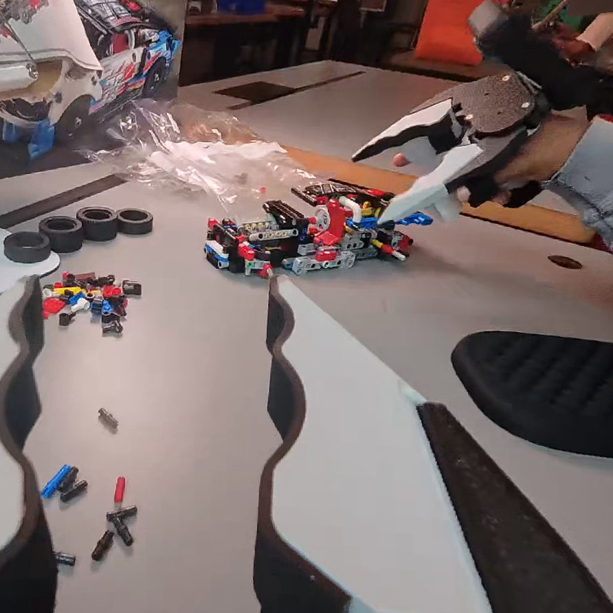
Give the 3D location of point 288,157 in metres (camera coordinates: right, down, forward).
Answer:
(-0.037, -0.213, 0.825)

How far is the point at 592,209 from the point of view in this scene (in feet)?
1.84

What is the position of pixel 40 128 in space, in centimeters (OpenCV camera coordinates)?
(-34.1, -22.9, 66.0)

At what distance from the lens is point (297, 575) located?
0.07 meters

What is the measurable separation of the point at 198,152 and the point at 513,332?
0.44 metres

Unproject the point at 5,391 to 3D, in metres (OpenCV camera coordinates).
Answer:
(-0.051, 0.014, 0.085)

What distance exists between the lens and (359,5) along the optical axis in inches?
139.77

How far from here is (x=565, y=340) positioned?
0.52m

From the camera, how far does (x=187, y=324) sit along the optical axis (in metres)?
0.45

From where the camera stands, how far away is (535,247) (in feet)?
2.52

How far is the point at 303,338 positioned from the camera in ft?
0.37

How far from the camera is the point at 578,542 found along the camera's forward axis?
0.35 m

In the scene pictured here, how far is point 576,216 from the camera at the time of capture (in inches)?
31.43
